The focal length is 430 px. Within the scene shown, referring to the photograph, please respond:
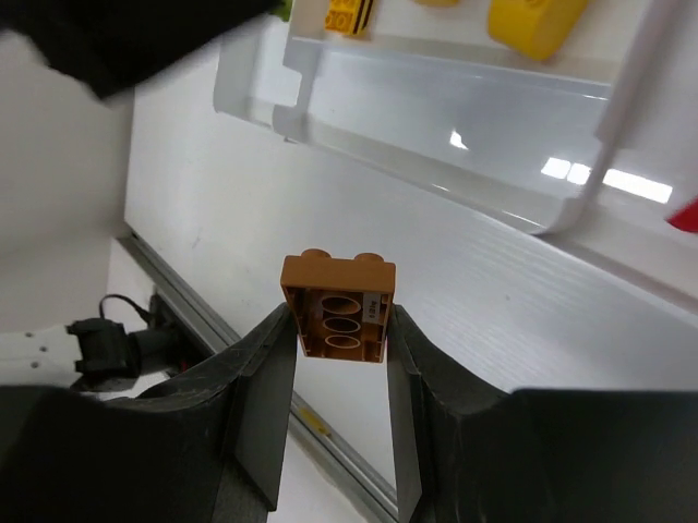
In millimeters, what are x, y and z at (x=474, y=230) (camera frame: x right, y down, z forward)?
(79, -19, 293)

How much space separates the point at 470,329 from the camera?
300 mm

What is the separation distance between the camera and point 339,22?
335 mm

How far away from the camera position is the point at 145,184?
2.232 ft

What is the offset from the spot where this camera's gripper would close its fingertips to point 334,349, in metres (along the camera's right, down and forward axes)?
(-0.003, 0.016, 0.015)

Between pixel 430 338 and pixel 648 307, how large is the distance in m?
0.14

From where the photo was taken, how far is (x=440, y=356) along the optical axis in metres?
0.10

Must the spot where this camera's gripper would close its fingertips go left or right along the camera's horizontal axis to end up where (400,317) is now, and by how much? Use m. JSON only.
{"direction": "right", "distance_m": 0.018}

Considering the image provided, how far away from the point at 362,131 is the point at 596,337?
0.23 meters

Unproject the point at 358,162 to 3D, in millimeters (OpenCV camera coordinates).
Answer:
(0, -81, 361)

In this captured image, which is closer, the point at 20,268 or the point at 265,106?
the point at 265,106

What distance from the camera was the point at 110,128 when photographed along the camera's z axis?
69.5 centimetres

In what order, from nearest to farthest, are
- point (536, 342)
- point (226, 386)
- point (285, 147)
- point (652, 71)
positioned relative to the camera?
point (226, 386) → point (652, 71) → point (536, 342) → point (285, 147)

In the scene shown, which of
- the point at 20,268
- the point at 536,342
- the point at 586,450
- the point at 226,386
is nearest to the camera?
the point at 586,450

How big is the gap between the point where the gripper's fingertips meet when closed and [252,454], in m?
0.07

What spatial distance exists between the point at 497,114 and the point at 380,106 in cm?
10.2

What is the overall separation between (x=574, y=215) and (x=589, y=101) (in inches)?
2.48

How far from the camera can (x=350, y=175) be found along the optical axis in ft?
1.21

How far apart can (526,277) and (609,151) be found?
3.38 inches

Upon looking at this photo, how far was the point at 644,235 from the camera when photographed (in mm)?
223

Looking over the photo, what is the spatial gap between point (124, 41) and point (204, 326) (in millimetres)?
454

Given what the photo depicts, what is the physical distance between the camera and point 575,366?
0.25 m

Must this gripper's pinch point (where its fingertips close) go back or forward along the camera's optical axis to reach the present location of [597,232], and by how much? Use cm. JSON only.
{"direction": "forward", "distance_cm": 8.9}

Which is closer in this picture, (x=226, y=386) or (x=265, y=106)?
(x=226, y=386)

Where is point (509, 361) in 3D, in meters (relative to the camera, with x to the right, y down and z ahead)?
(0.100, 0.068, 0.281)

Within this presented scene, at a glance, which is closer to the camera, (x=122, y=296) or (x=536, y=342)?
(x=536, y=342)

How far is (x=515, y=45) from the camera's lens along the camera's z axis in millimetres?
233
